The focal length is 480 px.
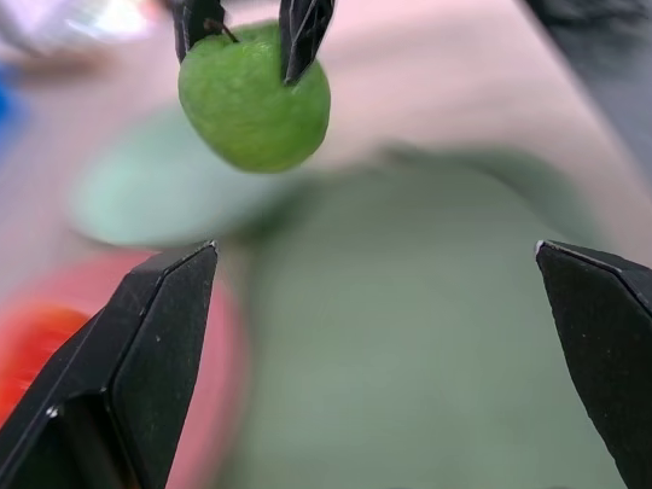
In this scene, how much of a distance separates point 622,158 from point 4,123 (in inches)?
24.85

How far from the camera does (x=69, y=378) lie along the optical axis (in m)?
0.061

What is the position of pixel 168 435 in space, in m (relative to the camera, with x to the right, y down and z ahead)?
(-0.024, 0.029, 0.074)

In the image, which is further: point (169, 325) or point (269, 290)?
point (269, 290)

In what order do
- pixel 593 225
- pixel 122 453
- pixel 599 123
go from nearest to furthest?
pixel 122 453 → pixel 593 225 → pixel 599 123

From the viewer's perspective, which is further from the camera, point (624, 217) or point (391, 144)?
point (391, 144)

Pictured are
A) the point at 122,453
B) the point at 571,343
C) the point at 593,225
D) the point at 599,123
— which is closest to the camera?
the point at 122,453

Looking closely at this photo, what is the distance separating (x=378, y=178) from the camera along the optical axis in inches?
13.37

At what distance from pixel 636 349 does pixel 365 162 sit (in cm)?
29.6

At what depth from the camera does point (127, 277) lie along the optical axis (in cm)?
7.8

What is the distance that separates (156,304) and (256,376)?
0.190m

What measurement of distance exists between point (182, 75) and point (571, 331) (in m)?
0.199

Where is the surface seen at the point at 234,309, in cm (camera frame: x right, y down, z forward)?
(-5.2, 3.7, 27.6)

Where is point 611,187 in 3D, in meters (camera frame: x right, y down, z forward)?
(0.178, -0.035, 0.289)

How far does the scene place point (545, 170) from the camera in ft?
1.017

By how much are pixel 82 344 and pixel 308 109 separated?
17.4 centimetres

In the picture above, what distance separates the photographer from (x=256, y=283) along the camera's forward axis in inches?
11.67

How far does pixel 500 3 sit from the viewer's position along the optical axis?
501 mm

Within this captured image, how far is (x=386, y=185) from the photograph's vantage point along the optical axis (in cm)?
33.2

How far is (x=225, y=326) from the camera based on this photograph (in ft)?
0.876

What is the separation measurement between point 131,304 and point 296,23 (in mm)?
157

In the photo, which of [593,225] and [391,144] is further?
[391,144]

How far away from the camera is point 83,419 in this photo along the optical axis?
6.0 cm
